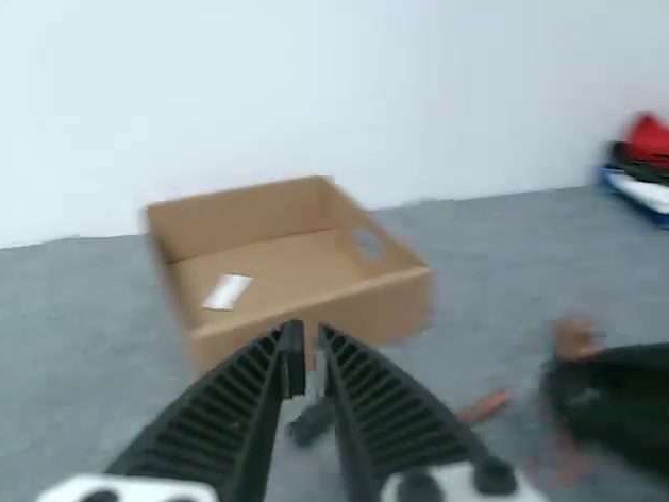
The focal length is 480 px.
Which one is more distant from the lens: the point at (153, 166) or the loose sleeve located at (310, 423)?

The point at (153, 166).

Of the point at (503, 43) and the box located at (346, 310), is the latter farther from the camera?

Nope.

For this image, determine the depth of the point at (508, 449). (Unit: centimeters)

32.2 centimeters.

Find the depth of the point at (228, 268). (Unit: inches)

18.3 inches.

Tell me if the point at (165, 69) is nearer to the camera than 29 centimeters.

Nope.

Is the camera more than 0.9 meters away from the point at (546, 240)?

Nope.

